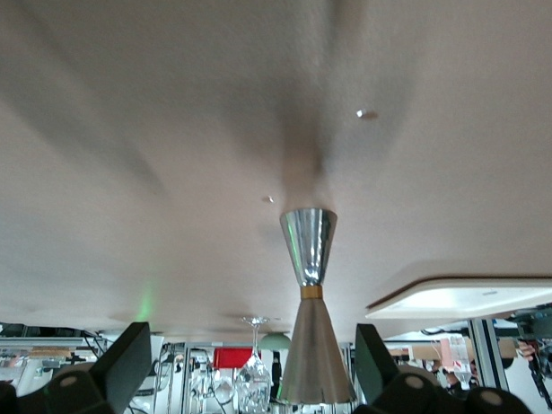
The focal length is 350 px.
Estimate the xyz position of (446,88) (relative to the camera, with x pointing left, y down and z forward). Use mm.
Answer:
(-63, -44, 129)

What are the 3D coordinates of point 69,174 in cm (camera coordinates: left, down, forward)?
(11.2, -1.8, 18.8)

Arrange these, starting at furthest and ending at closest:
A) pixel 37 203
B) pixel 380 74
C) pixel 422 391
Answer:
pixel 37 203, pixel 380 74, pixel 422 391

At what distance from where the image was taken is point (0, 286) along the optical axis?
47.4cm

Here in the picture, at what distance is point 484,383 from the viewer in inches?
28.67

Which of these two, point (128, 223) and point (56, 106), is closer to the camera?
point (56, 106)

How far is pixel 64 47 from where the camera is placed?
0.366 ft

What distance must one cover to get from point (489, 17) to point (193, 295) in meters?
0.51

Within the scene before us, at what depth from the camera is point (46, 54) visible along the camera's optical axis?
11.4 cm

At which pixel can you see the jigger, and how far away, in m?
(309,297), 0.219 m

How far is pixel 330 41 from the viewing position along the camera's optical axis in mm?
110

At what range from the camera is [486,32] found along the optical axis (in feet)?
0.35

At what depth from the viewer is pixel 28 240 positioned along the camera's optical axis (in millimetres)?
291

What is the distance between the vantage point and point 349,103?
0.14 metres

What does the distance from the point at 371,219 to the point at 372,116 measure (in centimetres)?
11.8

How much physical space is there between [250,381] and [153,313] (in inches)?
10.45

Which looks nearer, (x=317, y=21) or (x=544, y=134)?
(x=317, y=21)
